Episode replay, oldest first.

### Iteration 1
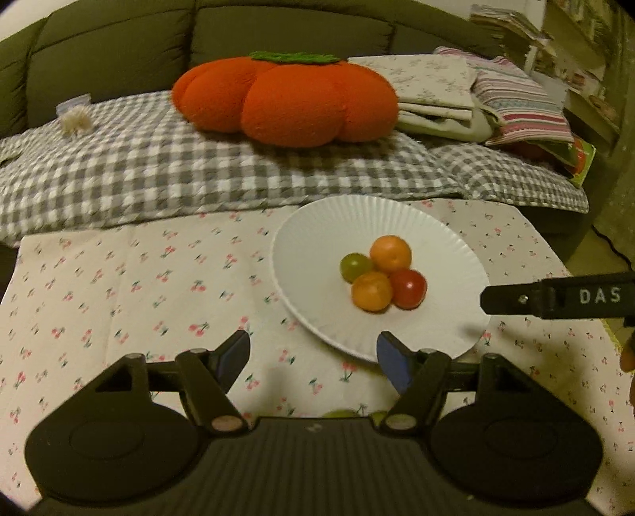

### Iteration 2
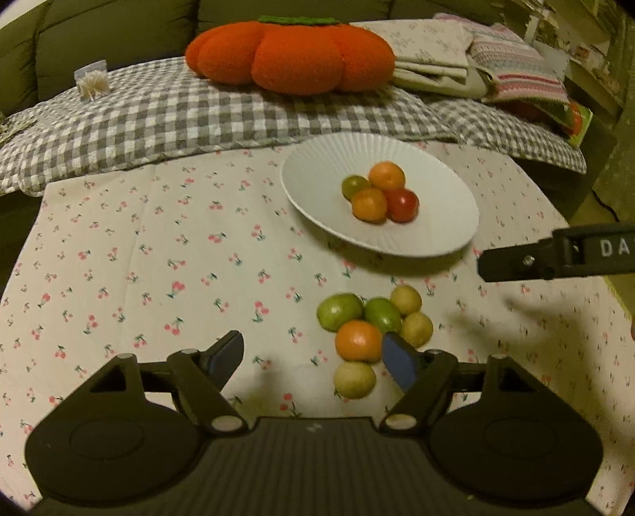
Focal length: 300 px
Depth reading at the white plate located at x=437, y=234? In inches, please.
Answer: 10.7 in
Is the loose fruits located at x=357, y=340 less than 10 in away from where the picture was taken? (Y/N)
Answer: Y
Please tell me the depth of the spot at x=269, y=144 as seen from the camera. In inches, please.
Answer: 14.7 in
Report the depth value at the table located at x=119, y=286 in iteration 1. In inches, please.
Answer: 10.0 in
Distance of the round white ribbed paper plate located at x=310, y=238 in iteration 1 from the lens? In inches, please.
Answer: 11.5 in
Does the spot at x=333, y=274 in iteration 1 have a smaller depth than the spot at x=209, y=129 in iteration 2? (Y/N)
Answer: Y
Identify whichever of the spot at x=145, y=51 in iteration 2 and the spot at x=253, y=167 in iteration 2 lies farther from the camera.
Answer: the spot at x=145, y=51 in iteration 2
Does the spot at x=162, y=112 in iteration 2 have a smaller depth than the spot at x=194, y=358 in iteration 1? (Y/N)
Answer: N
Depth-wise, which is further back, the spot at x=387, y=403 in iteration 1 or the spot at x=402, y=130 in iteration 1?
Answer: the spot at x=402, y=130 in iteration 1
